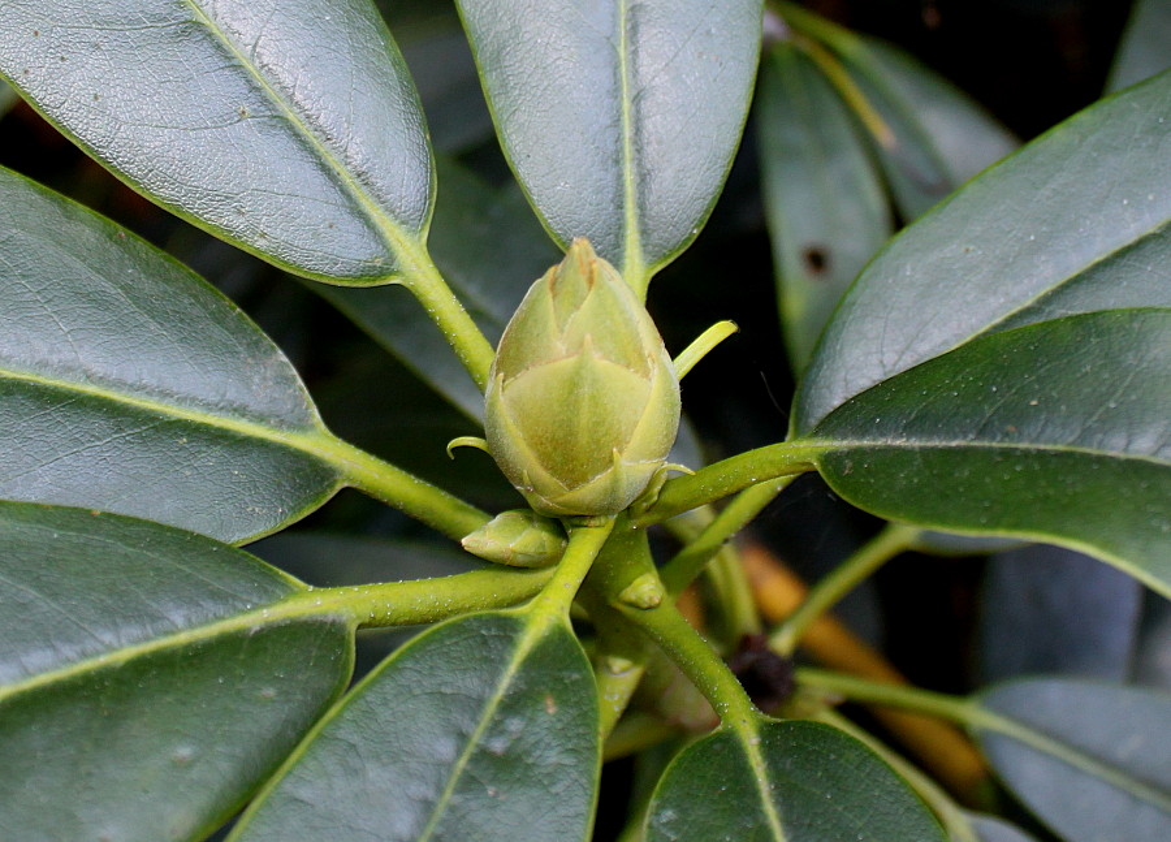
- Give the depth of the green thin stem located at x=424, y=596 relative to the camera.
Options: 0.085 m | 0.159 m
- 0.159 m
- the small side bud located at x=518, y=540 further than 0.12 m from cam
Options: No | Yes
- Yes
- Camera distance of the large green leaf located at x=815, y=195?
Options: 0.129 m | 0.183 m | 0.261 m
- 0.261 m
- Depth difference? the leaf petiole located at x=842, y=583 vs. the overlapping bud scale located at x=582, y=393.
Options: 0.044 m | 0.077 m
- 0.077 m
